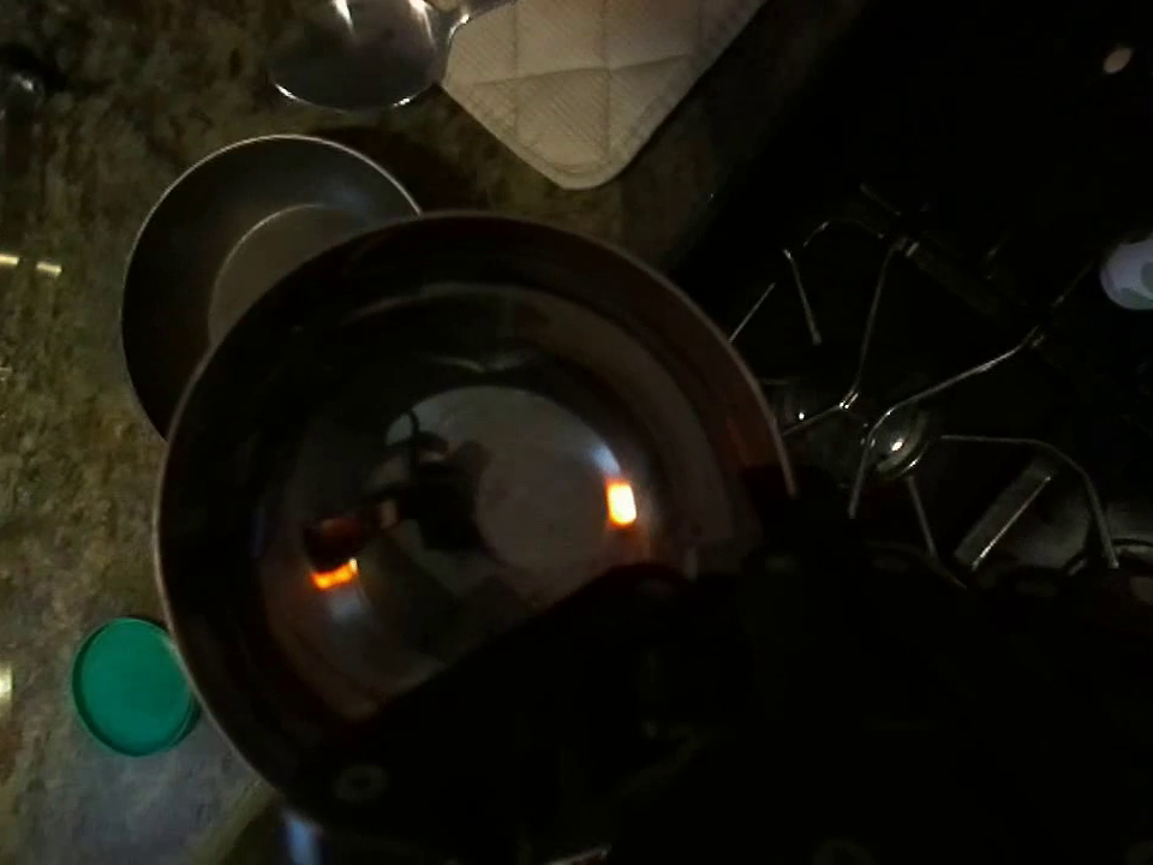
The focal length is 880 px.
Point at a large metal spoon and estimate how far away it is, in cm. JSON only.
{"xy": [357, 58], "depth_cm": 49.4}
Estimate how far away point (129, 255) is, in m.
0.549
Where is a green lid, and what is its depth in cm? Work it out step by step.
Location: (133, 701)
Opposite edges: (102, 625), (156, 753)
Apparent size = √((156 - 102)² + (753 - 625)²) = 139 px
True size ≈ 8.5 cm
Distance = focal length × true size / apparent size = 880 × 8.5 / 139 = 53.8 cm
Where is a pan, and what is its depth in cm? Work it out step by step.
Location: (282, 194)
Opposite edges: (122, 346), (351, 149)
Apparent size = √((351 - 122)² + (346 - 149)²) = 302 px
True size ≈ 17.7 cm
Distance = focal length × true size / apparent size = 880 × 17.7 / 302 = 51.6 cm
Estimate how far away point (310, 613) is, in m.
0.199
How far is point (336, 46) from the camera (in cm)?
48.9
